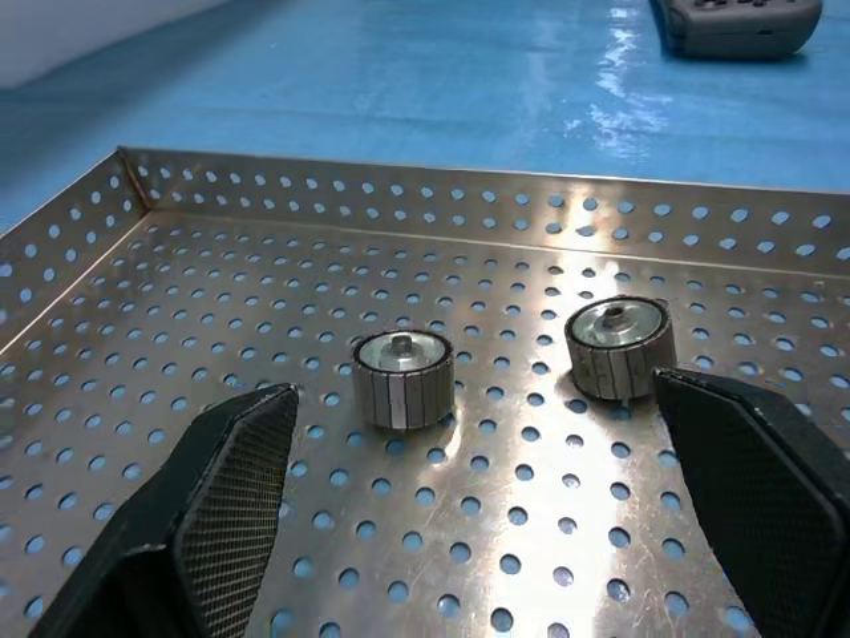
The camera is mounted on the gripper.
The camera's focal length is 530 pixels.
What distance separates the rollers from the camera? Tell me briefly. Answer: Close to 20.1 cm.
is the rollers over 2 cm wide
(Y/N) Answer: Y.
